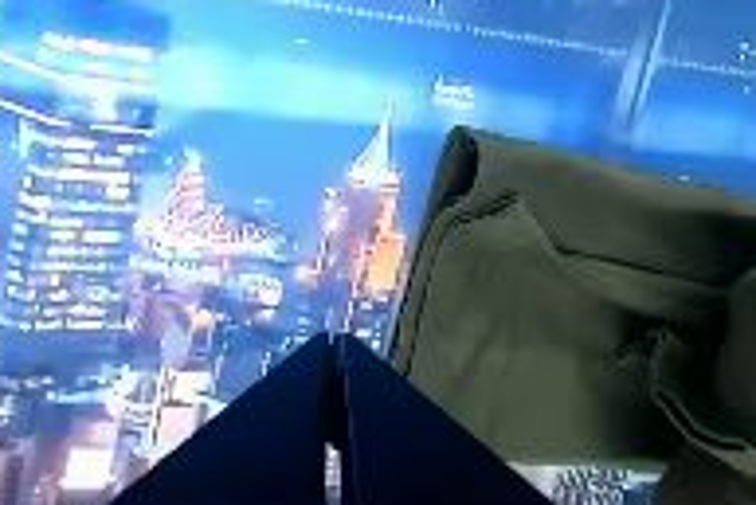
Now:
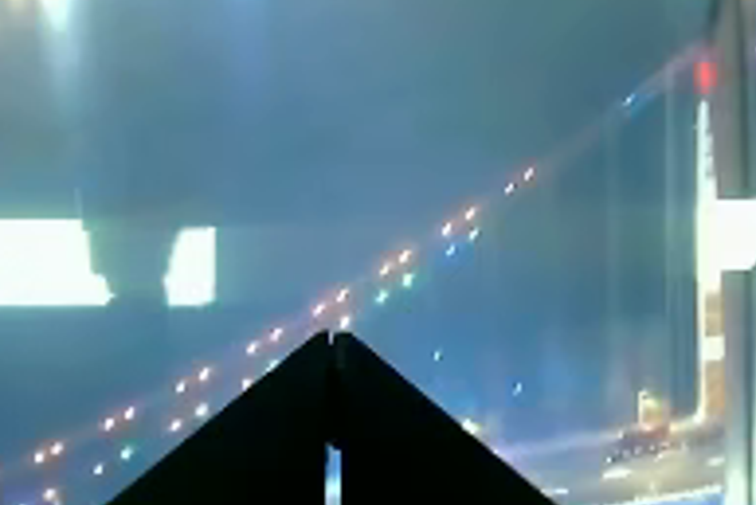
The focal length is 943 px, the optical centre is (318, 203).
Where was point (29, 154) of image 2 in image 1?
out of view
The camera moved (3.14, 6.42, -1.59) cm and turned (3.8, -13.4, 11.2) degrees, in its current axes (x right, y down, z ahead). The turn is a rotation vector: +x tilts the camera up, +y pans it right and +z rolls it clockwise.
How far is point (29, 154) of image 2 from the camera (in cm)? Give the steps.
Match in image 1: out of view, so can't triangulate
Depth by eye ≈ 38.6 cm
